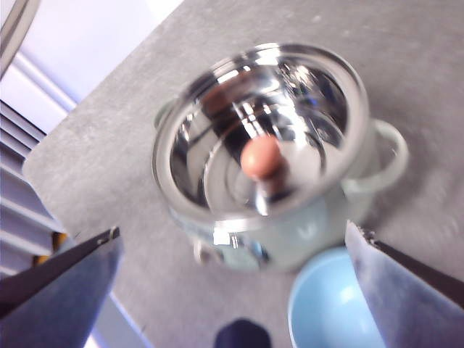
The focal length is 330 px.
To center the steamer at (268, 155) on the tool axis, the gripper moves 4 cm to the right and 5 cm down.
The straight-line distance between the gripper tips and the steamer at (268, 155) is 25 cm.
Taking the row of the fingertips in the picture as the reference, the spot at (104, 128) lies above it.
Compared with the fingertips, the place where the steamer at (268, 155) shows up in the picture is higher.
